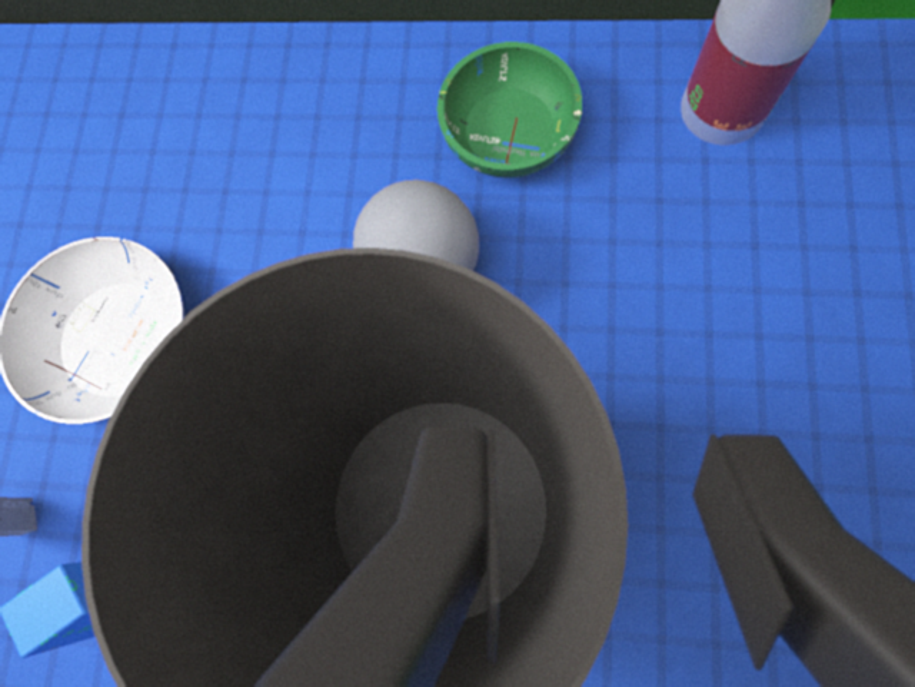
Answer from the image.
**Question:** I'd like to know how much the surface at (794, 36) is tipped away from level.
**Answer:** 65°

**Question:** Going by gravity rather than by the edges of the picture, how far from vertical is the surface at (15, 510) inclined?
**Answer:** 0°

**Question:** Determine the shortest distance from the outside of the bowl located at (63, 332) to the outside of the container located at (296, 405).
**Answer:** 10.4 cm

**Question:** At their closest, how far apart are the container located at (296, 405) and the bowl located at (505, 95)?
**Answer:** 12.7 cm

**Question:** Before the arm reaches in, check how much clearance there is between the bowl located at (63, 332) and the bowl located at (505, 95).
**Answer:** 17.1 cm

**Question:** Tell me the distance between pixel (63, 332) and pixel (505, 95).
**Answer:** 30.1 cm

